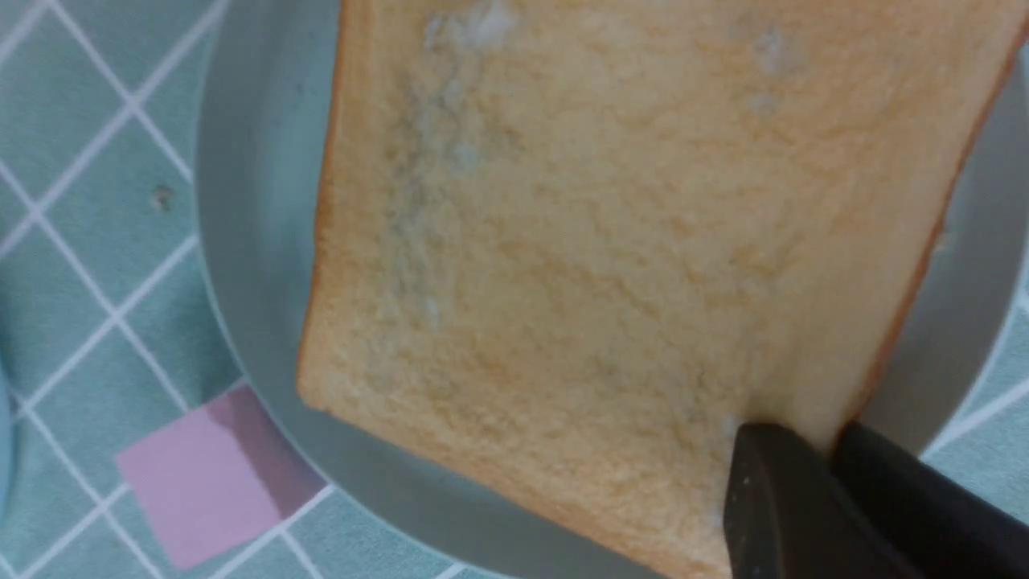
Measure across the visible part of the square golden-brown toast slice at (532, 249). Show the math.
Real size ≈ 10.2 cm
Opposite edges: (317, 223), (909, 296)
Apparent size = sqrt((909 - 317)^2 + (296 - 223)^2) = 596 px
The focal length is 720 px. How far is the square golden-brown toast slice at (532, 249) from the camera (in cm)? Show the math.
Distance from the camera = focal length * real size / apparent size = 720 * 10.2 / 596 = 12.3 cm
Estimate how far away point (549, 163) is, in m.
0.121
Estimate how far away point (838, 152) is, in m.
0.102
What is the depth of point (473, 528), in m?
0.184
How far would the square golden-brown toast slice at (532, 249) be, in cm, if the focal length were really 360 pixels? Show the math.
Distance from the camera = focal length * real size / apparent size = 360 * 10.2 / 596 = 6.2 cm
